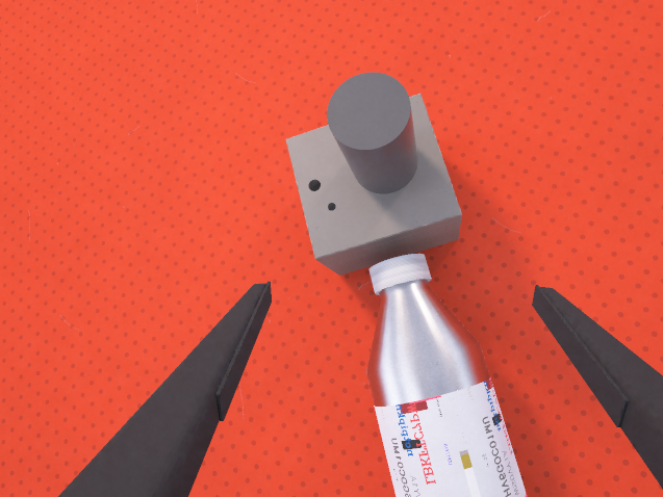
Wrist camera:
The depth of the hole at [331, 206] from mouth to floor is 4 mm.
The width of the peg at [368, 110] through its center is 32 mm.
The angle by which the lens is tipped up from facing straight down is 19°.
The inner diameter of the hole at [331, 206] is 4 mm.
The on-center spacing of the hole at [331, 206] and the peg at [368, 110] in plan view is 34 mm.
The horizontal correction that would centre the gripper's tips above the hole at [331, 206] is 67 mm.
